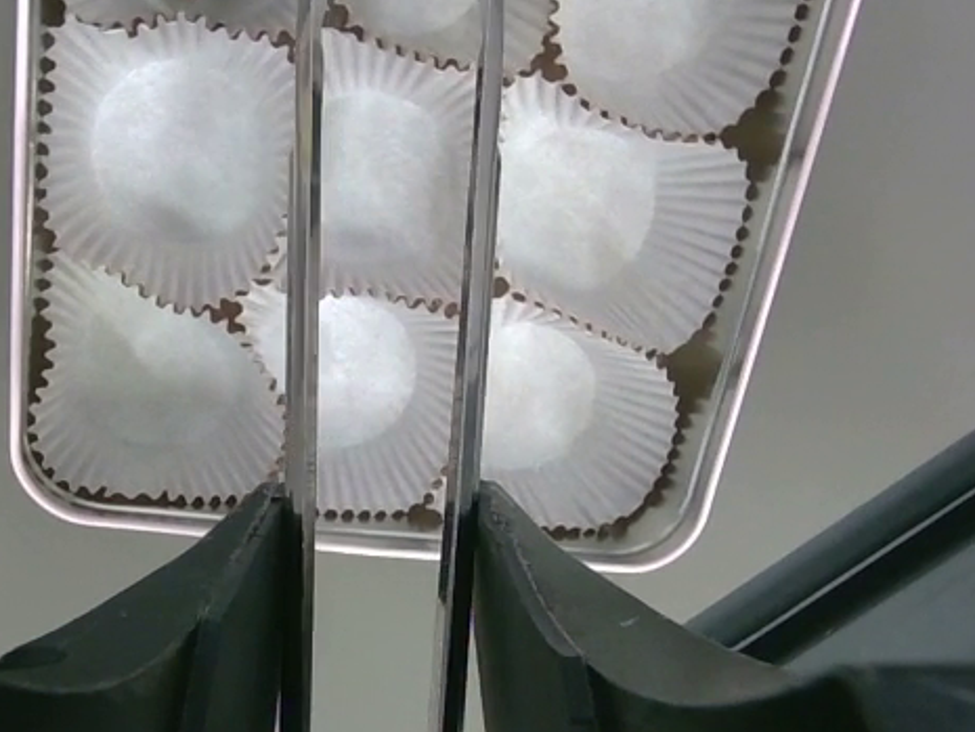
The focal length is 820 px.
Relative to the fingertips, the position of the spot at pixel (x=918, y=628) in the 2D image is lower.
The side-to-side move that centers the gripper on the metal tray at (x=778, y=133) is 10.0 centimeters to the right.
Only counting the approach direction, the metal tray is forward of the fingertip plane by 10.1 centimeters.
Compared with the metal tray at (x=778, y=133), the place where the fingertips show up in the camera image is lower.
